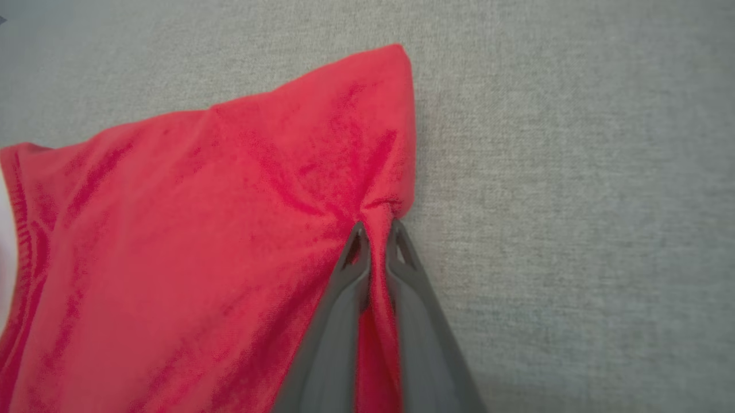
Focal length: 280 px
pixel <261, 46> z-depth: 16.0cm.
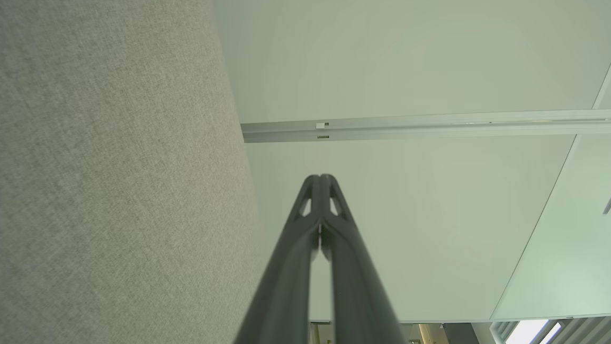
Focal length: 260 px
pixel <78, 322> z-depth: 14.0cm.
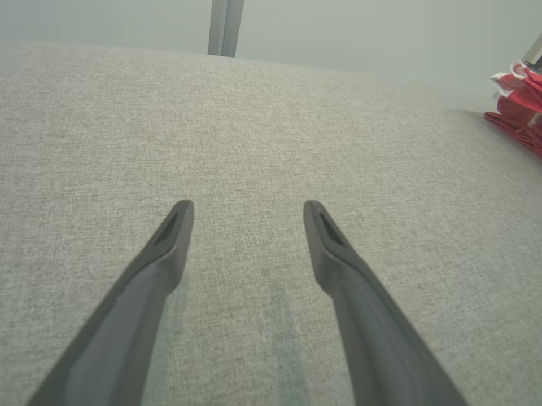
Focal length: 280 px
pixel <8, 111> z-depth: 16.0cm.
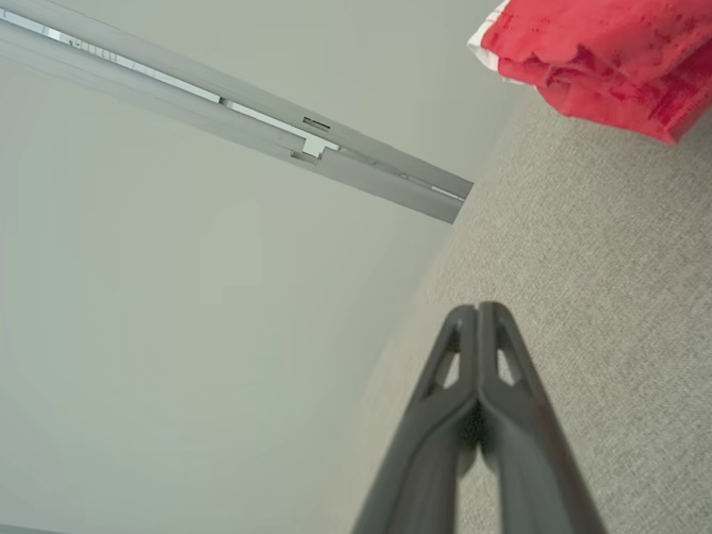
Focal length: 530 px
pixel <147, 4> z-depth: 60.9cm.
